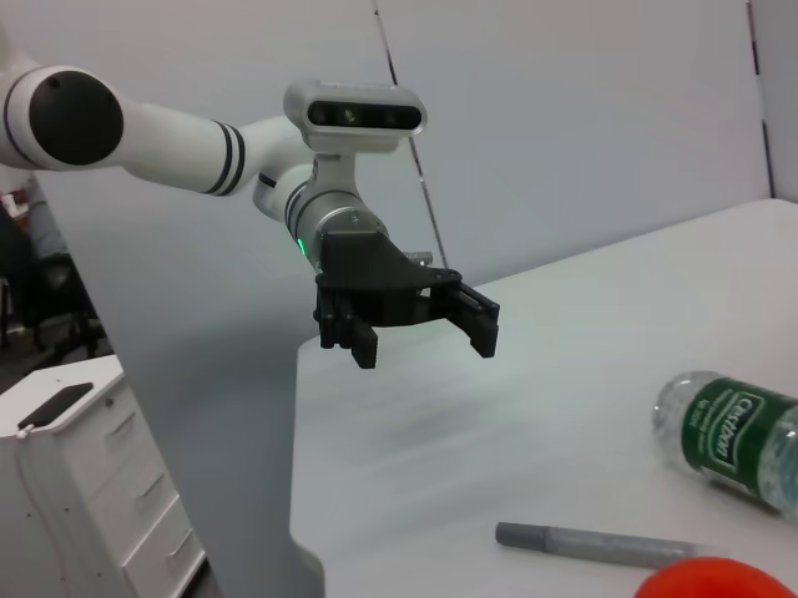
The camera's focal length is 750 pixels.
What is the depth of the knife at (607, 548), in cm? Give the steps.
True size ≈ 1.6 cm
Edge pixels: (606, 562), (610, 533)
Size in pixels = √((610 - 606)² + (562 - 533)²) = 29 px
Depth = focal length · true size / size in pixels = 750 · 1.6 / 29 = 41.4 cm
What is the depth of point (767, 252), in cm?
77.2
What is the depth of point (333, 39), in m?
0.802
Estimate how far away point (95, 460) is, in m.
1.575
